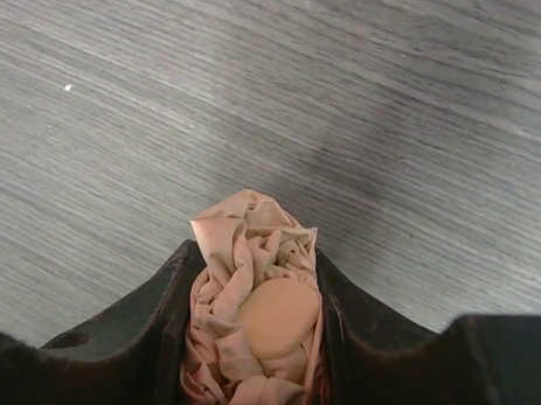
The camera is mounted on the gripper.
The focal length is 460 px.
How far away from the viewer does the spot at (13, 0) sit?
0.151 m

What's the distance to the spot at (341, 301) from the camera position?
0.098 m

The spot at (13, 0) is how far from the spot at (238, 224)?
0.115 m

